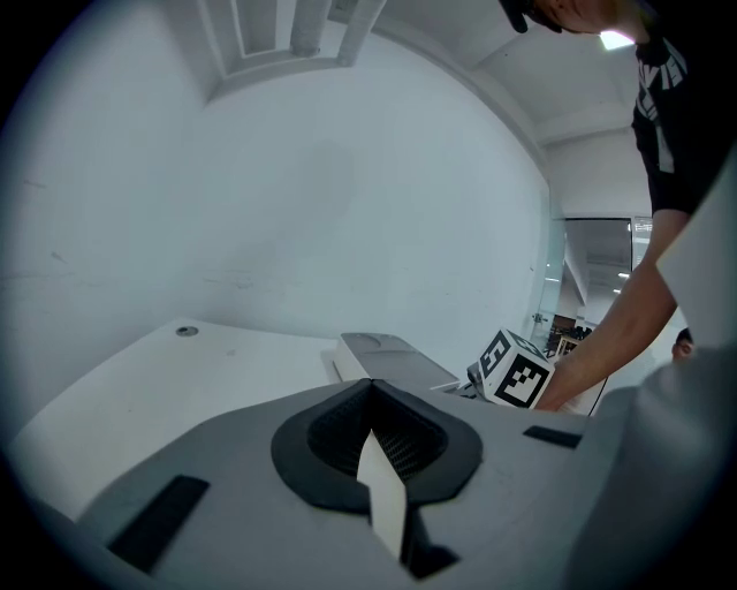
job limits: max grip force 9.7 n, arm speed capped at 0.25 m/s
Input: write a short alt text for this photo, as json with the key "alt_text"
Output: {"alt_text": "fisheye view from a gripper camera of a white table by a plain wall, with a person reaching in from the right"}
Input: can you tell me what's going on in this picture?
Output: a wide-angle gripper camera looks over a white table against a pale wall, while someone in a black t-shirt reaches in from the right next to a cube with printed markers.
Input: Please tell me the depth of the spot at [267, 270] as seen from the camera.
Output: Roughly 0.545m from the viewpoint.
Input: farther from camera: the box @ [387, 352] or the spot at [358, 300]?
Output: the spot at [358, 300]
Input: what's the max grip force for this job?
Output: the max grip force is 9.7 n.
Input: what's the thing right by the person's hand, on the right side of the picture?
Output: it's a white cube with black square marker patterns on its faces.
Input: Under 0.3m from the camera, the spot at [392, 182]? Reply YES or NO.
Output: NO.
